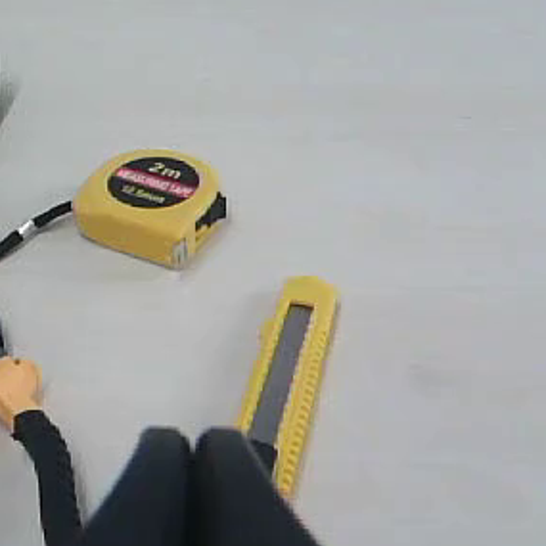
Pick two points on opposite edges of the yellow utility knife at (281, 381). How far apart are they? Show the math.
Real span ≈ 2.5 cm
Opposite edges: (252, 373), (320, 392)
Apparent span = sqrt((320 - 252)^2 + (392 - 373)^2) = 71 px
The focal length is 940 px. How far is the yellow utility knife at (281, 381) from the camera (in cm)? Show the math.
Depth = focal length * real span / apparent span = 940 * 2.5 / 71 = 33.1 cm
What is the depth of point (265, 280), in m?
0.392
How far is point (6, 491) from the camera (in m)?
0.312
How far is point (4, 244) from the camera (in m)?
0.409
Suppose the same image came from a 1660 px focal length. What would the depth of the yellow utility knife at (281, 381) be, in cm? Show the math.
Depth = focal length * real span / apparent span = 1660 * 2.5 / 71 = 58.5 cm
